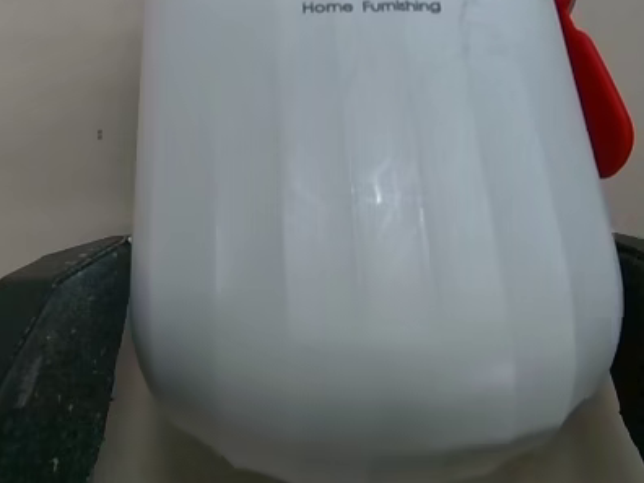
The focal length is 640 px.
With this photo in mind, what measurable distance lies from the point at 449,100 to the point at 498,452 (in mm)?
43

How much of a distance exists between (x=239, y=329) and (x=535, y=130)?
0.045 metres

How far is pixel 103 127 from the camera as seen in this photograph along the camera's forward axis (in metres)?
0.120

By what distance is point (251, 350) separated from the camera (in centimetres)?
7.0

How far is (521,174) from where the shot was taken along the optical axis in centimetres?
7.8

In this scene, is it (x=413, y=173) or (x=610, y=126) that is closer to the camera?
(x=413, y=173)

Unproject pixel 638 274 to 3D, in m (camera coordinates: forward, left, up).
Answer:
(0.082, -0.041, -0.004)

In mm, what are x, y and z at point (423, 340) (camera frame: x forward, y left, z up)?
(70, -11, -11)

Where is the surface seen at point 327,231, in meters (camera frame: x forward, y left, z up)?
(0.073, -0.001, 0.001)

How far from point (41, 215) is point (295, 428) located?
0.067 m

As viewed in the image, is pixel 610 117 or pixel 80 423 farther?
pixel 610 117

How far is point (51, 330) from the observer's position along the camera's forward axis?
0.232 feet

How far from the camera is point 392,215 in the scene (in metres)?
0.074

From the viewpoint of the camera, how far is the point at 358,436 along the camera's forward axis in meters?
0.070

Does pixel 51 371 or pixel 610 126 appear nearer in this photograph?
pixel 51 371

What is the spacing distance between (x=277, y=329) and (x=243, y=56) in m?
0.037

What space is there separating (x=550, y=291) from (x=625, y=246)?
2.2cm

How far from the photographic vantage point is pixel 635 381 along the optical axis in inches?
3.28

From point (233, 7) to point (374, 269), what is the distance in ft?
0.142

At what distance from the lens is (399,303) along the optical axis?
7.1cm

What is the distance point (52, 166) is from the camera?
11.6 cm
